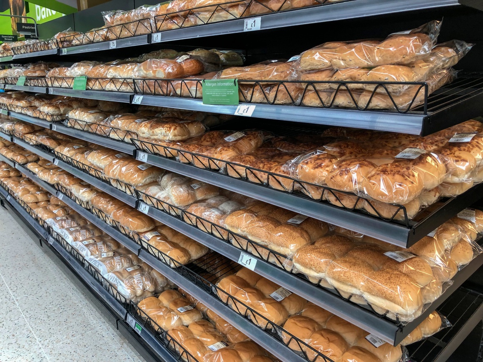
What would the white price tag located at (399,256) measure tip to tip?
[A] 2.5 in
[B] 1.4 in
[A]
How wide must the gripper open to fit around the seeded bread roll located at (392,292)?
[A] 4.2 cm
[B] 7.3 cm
[B]
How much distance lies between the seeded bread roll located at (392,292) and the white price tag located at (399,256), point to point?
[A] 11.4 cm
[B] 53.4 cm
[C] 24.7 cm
[A]
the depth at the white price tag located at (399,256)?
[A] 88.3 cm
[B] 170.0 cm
[A]
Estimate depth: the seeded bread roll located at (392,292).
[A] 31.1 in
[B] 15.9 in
[A]
